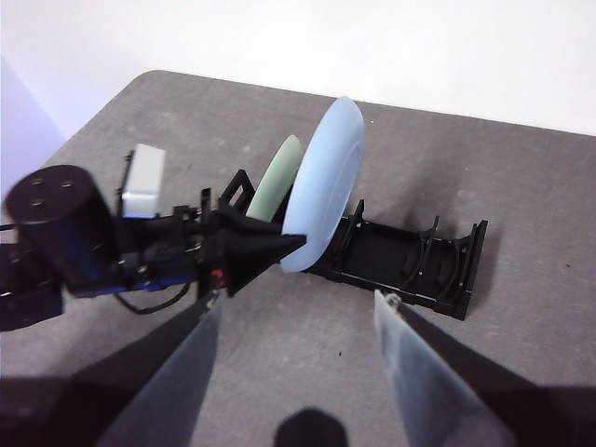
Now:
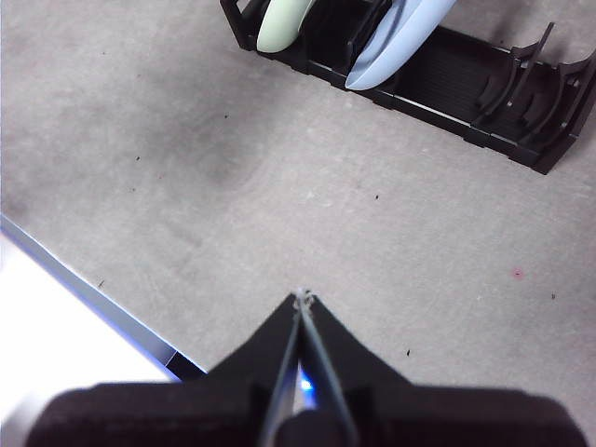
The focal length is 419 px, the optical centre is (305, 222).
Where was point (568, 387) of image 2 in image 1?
out of view
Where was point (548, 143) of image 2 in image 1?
[455, 297]
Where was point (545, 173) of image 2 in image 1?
[462, 319]
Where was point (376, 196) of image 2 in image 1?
[339, 353]
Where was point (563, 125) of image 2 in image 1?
[460, 284]
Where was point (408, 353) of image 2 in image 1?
out of view
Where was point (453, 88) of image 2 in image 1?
[382, 262]
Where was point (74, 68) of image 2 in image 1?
hidden
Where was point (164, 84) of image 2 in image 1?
hidden
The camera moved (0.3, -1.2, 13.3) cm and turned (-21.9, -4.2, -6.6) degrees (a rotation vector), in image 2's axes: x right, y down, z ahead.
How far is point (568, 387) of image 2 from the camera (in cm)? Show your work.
Match in image 1: out of view, so can't triangulate
Depth ≈ 38.4 cm
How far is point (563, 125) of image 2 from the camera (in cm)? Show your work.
Match in image 1: (460, 284)
Lens distortion: small
With the camera's turn undone = (460, 284) rotated by (21.9, 4.2, 6.6) degrees = (499, 142)
Parallax in x = 499 − 563 = -64 px
Pixels from centre = 499 − 305 = 194 px
Depth = (focal length × move right − pixels from centre × move ahead) / parallax = (419 × 0.3 − 194 × 13.3) / (-64) = (125.7 − 2580.2) / (-64) = -2454.5 / (-64) = 38.4 cm
